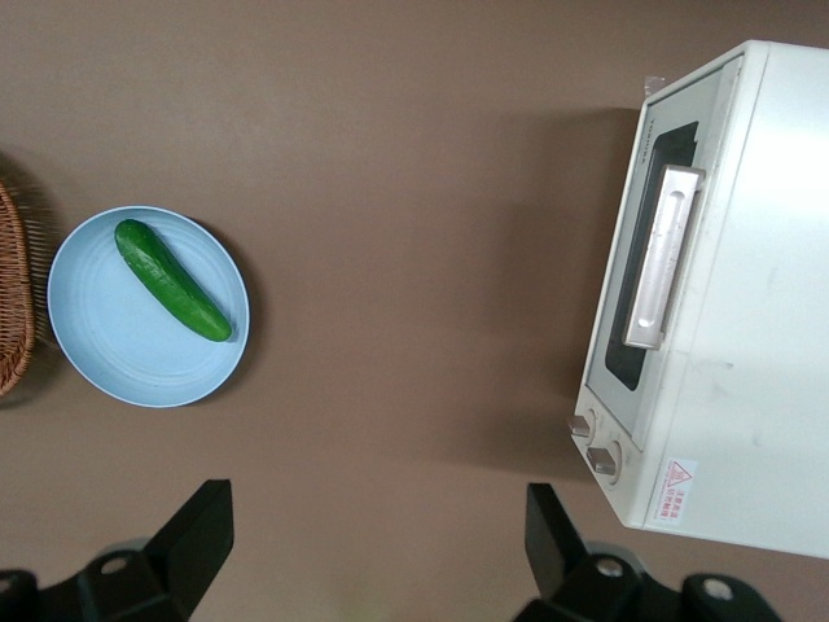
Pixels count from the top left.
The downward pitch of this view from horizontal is 79 degrees.
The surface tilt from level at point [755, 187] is 3 degrees.
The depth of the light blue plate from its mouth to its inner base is 0.7 inches.
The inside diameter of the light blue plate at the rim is 8.5 inches.
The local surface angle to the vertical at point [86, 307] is 76 degrees.
